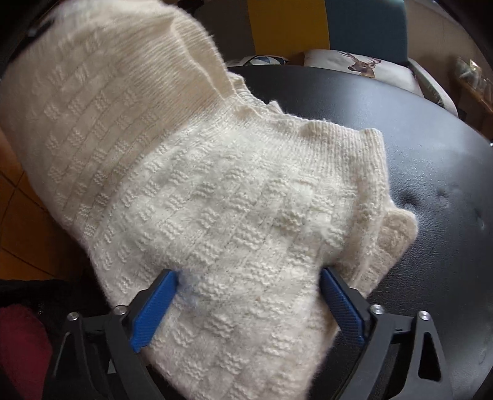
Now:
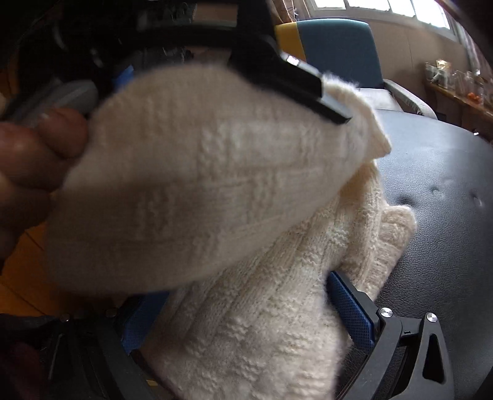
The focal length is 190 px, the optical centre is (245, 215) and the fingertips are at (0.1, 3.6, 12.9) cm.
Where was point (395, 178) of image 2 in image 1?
[404, 170]
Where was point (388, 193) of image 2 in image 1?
[393, 186]
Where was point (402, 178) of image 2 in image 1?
[411, 173]
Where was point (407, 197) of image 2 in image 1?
[411, 195]
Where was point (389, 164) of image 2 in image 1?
[399, 152]
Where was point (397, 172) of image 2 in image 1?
[407, 164]
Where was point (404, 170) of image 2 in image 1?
[414, 164]
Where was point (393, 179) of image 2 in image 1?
[401, 172]
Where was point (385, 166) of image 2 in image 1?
[395, 154]
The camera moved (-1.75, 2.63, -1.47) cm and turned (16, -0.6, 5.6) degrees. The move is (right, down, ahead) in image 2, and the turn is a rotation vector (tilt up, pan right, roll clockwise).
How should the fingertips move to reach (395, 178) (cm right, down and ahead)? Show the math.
In image 1: (404, 170)
Lens distortion: too large to triangulate
Estimated depth ≈ 17.2 cm
Right of the camera ≈ 18.1 cm
Down from the camera ≈ -4.5 cm
From the fingertips = (right, down, depth) - fingertips = (18.1, -4.5, 17.2) - (0.1, 3.6, 12.9) = (18.0, -8.1, 4.3) cm
Would the fingertips close on that exact spot? no
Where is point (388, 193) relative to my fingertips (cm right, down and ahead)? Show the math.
In image 1: (393, 186)
Lens distortion: noticeable, but triangulation still works here
Without the rotation = (393, 186) rotated by (-16, 0.6, -5.6) degrees = (393, 225)
Disparity in y = 225 - 193 = 32 px
Pixels from centre = 225 - 215 = 10 px
Depth = (focal length × move down - pixels from centre × move ahead) / disparity = (190 × 2.63 - 10 × (-1.47)) / 32 = (499.7 - (-14.7)) / 32 = 514.4 / 32 = 16.1 cm
Right of the camera ≈ 15.5 cm
Down from the camera ≈ -2.4 cm
From the fingertips = (right, down, depth) - fingertips = (15.5, -2.4, 16.1) - (0.1, 3.6, 12.9) = (15.4, -6.0, 3.2) cm
Would the fingertips close on that exact spot? no
